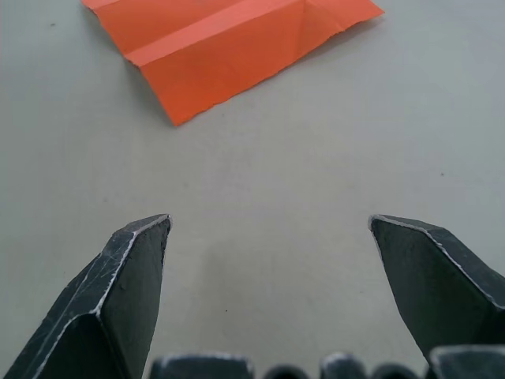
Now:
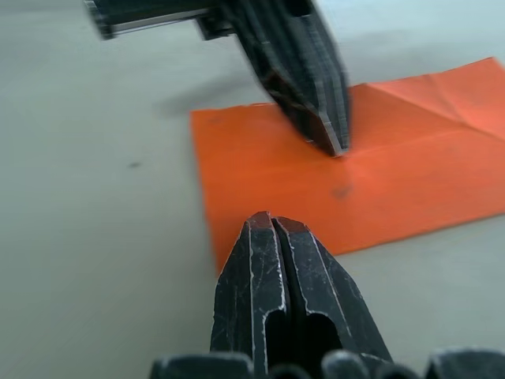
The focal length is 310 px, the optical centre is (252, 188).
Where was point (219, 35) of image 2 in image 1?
out of view
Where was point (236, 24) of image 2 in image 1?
out of view
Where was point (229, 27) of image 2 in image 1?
out of view
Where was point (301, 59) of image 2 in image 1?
out of view
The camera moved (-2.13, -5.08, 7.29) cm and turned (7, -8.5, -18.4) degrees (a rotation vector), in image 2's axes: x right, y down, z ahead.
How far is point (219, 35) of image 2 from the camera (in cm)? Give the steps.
Same point in image 1: out of view, so can't triangulate
Depth ≈ 13.4 cm
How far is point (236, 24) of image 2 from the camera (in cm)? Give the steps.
Same point in image 1: out of view, so can't triangulate
Depth ≈ 11.3 cm
